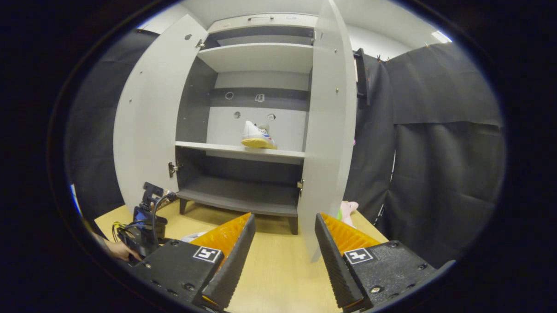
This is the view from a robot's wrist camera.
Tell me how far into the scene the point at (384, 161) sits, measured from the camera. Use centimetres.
89.7 centimeters.
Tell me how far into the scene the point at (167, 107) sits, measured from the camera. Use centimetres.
35.8 centimeters.
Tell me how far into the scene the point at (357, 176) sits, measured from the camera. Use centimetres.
93.3 centimeters.
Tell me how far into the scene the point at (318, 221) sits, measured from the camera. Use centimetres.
12.6 centimeters.
